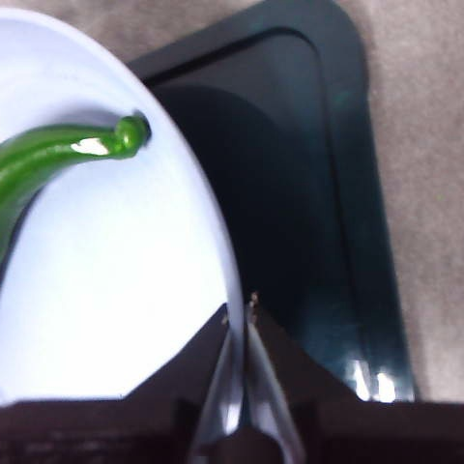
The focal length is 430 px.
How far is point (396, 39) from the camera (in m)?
0.136
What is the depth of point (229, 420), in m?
0.116
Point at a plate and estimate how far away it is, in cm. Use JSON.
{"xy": [121, 266], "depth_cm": 17.0}
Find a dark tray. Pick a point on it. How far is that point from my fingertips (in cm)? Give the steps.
Where the fingertips would meet: at (243, 335), depth ~ 12.3 cm
Dark tray: at (263, 89), depth ~ 15.5 cm
Forward = object depth - fingertip depth = 15.5 - 12.3 = 3.2 cm
Right of the fingertips ~ 0.7 cm
Down from the fingertips ~ -8.0 cm
Straight-line distance = sqrt(forward**2 + right**2 + down**2) = sqrt(3.2**2 + 0.7**2 + (-8.0)**2) = 8.6 cm
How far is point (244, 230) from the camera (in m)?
0.163
